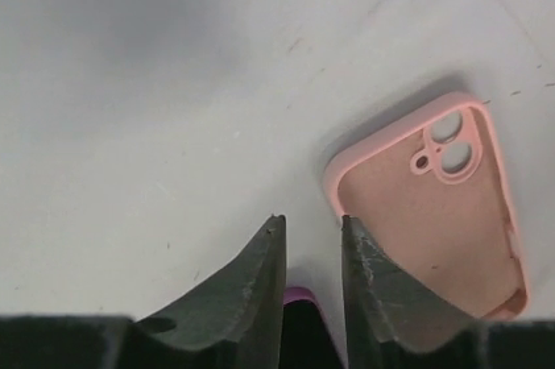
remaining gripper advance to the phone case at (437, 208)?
~6 cm
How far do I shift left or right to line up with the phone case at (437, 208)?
right 6 cm
